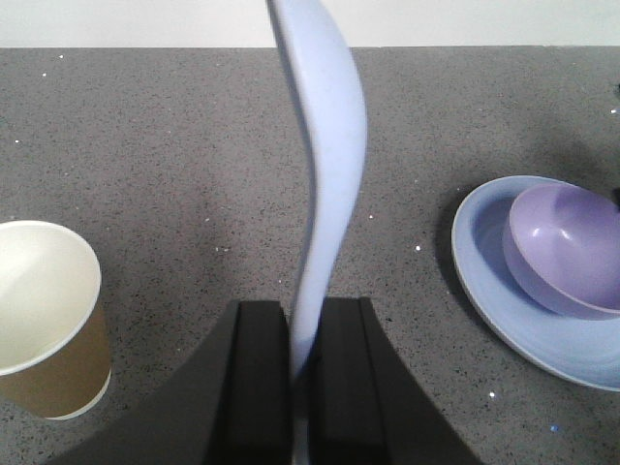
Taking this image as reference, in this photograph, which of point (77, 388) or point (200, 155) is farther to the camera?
point (200, 155)

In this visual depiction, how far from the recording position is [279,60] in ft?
2.061

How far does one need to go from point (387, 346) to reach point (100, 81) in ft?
1.803

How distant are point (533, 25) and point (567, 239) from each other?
0.398m

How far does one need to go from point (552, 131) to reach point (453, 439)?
2.083 feet

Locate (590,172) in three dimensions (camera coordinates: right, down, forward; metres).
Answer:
(0.345, -0.048, 0.571)

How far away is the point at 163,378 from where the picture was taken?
1.175 feet

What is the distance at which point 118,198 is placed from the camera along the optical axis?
0.454 meters

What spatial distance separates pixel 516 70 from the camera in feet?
2.266

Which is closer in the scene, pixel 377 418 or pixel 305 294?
pixel 377 418

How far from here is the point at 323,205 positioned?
9.0 centimetres

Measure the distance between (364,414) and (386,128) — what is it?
0.521 m

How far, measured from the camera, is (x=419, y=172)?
52.9 centimetres

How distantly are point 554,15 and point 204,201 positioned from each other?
1.959 ft

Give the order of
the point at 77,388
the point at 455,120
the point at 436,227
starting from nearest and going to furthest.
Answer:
the point at 77,388 → the point at 436,227 → the point at 455,120

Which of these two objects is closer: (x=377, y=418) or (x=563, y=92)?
(x=377, y=418)

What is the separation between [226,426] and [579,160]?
0.625 m

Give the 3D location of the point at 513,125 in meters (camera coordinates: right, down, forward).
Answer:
(0.271, -0.112, 0.608)

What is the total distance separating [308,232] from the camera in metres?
0.095

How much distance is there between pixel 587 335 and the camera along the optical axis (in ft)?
1.376

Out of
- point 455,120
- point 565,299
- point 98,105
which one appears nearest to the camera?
point 565,299

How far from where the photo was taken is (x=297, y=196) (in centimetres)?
48.5

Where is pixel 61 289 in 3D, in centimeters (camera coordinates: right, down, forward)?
(-14.6, 4.6, 29.5)
